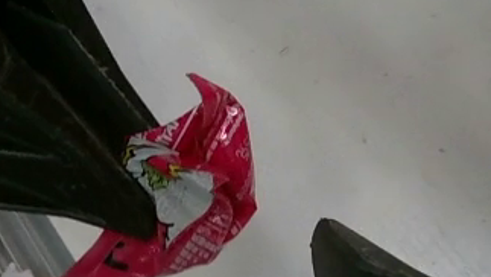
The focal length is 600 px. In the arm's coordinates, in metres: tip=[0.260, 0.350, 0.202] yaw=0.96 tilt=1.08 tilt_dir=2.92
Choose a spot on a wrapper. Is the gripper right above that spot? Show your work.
Wrapper: at (193, 187)
Where the gripper would land: (215, 229)
Gap right in the picture ≈ -0.004 m
Gap up in the picture ≈ 0.011 m
Picture right, in the arm's axes = (cos(yaw), sin(yaw)) = (cos(0.96), sin(0.96)) = (0.574, 0.819)
Picture up, in the arm's axes = (-sin(yaw), cos(yaw)) = (-0.819, 0.574)
Move = gap right · picture right + gap up · picture up = -0.004 · (0.574, 0.819) + 0.011 · (-0.819, 0.574) = (-0.011, 0.003) m
New position = tip + move = (0.260, 0.350) + (-0.011, 0.003) = (0.249, 0.353) m
Distance to move = √((-0.011)² + 0.003²) = 0.011 m
Lined up (within 0.02 m)? 0.011 < 0.02, so yes
